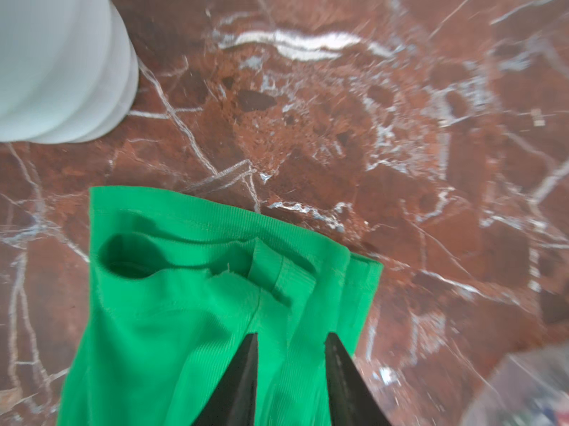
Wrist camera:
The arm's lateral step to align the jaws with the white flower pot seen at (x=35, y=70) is 4.1 inches left.
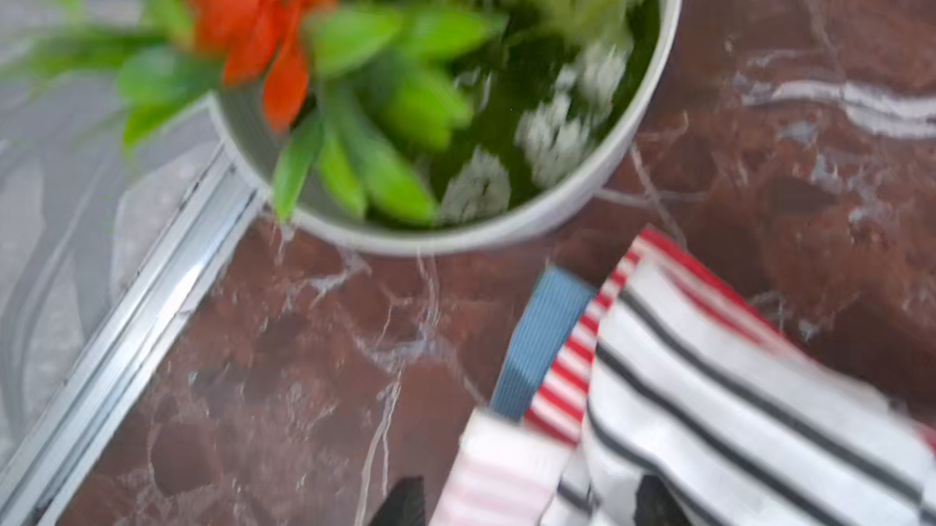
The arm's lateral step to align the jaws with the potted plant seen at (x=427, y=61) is 0.8 inches left.
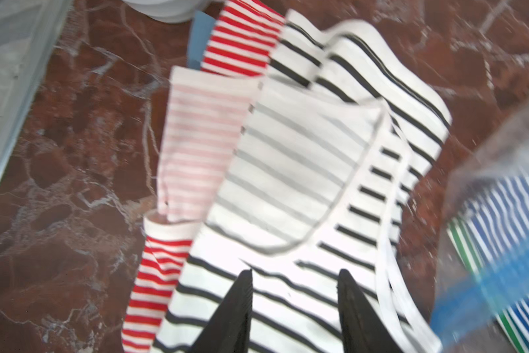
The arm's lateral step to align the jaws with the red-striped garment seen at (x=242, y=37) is 1.7 inches left.
